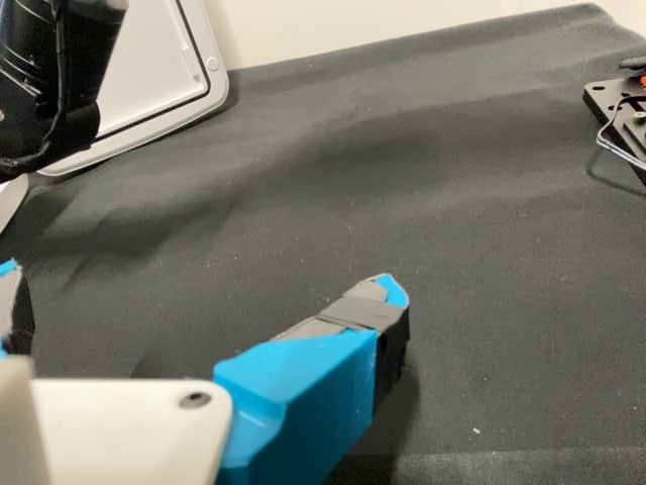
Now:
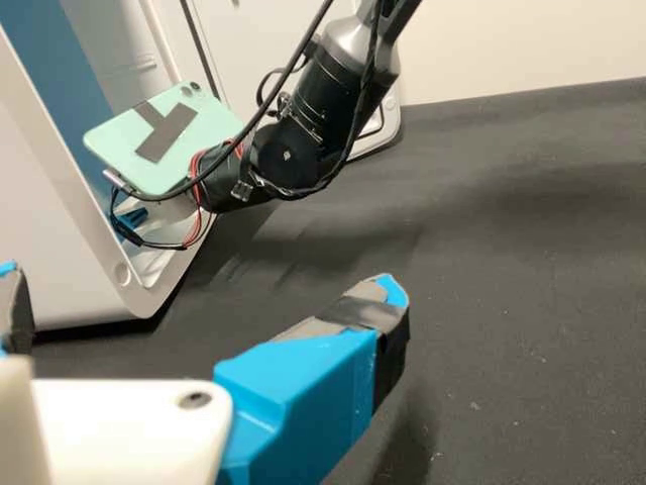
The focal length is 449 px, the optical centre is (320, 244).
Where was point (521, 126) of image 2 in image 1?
[345, 82]
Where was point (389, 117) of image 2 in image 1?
[215, 79]
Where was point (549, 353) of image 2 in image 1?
[336, 295]
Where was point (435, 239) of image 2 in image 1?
[252, 200]
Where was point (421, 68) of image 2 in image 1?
[249, 26]
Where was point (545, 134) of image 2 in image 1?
[364, 88]
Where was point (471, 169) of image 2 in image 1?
[296, 127]
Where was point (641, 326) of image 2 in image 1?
[416, 257]
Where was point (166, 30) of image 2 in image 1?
out of view
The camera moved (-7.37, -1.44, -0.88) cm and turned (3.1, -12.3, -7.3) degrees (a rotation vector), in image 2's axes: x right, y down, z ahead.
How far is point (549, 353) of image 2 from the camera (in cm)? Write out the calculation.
In image 1: (336, 295)
Lens distortion: small
With the camera's turn undone = (336, 295) rotated by (-3.1, 12.3, 7.3) degrees = (426, 330)
Shift in x = 426 - 549 = -123 px
Pixels from centre = 426 - 320 = 106 px
Depth = (focal length * move right - pixels from centre * move ahead) / shift = (449 * (-7.37) - 106 * (-0.88)) / (-123) = (-3309.13 - (-93.28)) / (-123) = -3215.85 / (-123) = 26.1 cm
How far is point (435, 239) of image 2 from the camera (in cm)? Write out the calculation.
In image 1: (252, 200)
Lens distortion: small
With the camera's turn undone = (252, 200) rotated by (-3.1, 12.3, 7.3) degrees = (353, 223)
Shift in x = 353 - 435 = -82 px
Pixels from centre = 353 - 320 = 33 px
Depth = (focal length * move right - pixels from centre * move ahead) / shift = (449 * (-7.37) - 33 * (-0.88)) / (-82) = (-3309.13 - (-29.04)) / (-82) = -3280.09 / (-82) = 40.0 cm
